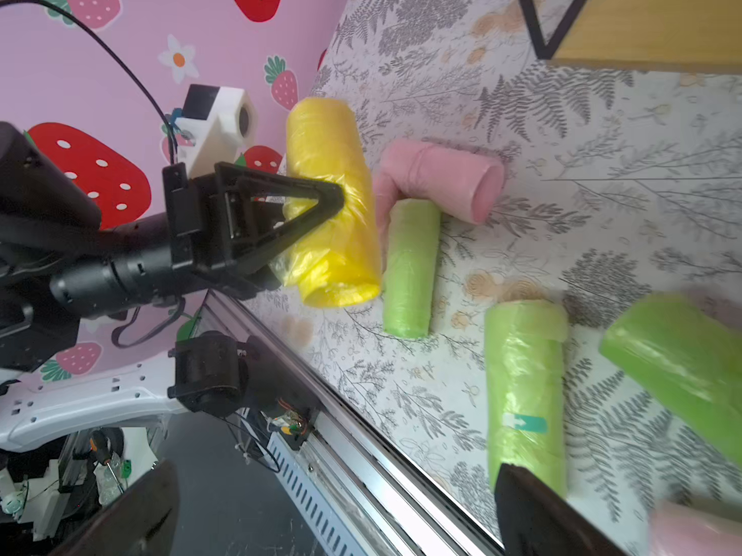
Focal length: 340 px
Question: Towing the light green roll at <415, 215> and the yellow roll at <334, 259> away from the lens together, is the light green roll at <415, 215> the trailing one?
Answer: no

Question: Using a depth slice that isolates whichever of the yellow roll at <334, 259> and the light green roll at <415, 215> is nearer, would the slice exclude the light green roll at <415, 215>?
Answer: yes

